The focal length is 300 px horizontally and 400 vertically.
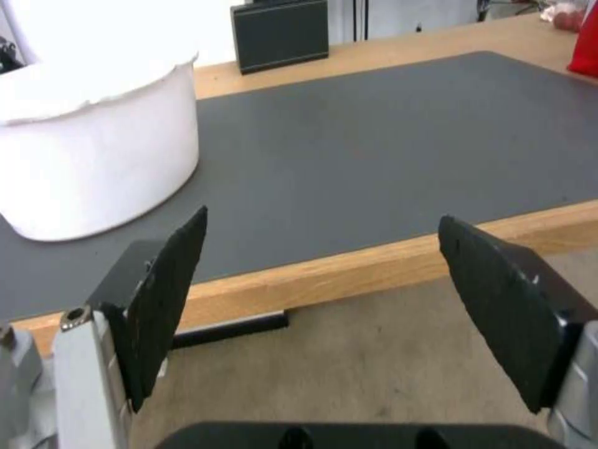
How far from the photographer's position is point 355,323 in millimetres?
1163

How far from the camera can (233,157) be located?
1.214ft

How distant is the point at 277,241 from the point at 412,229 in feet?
0.369

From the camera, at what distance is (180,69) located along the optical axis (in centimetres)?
28.2

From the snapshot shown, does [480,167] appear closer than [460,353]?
Yes

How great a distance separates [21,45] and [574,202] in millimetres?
1069

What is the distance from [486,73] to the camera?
0.486 meters

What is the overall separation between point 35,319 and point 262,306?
16.4 cm

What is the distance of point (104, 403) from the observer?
6.4 cm

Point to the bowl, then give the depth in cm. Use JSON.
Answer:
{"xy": [93, 143], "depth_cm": 24.2}

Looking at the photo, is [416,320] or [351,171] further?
[416,320]

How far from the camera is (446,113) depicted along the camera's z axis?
0.393m

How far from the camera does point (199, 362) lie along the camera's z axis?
1143mm

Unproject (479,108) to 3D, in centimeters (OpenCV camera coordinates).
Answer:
(24.1, -11.4, 39.3)

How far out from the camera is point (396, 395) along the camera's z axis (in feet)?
3.078

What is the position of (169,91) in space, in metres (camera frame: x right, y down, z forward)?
(-0.115, -0.091, 0.275)

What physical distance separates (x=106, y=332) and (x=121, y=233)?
0.770ft

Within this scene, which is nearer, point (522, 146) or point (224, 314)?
point (224, 314)
